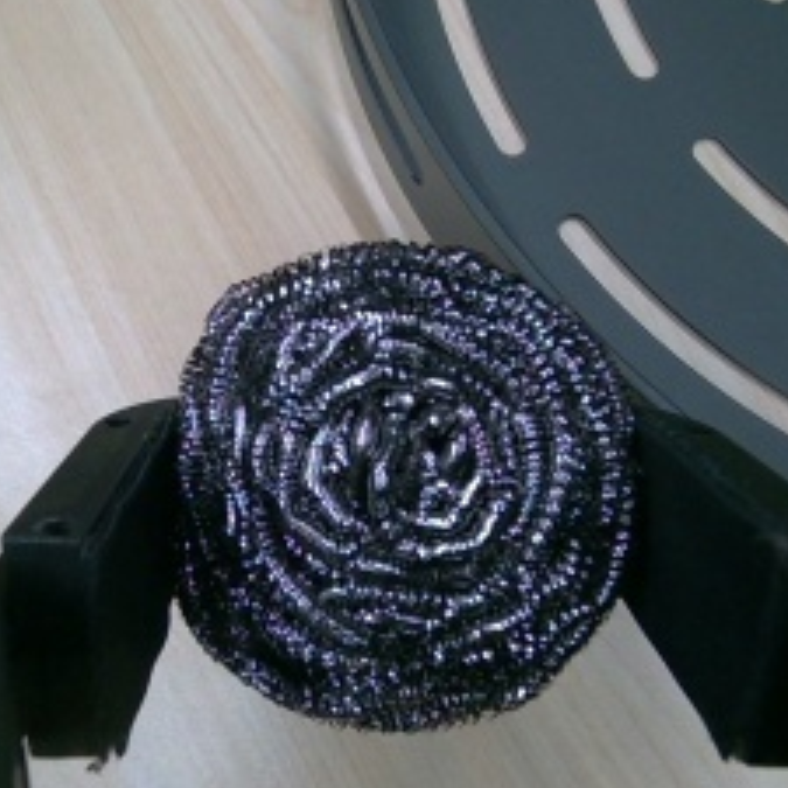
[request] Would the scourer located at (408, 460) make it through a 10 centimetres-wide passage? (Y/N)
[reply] Y
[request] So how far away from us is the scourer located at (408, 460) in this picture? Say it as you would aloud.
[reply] eight centimetres
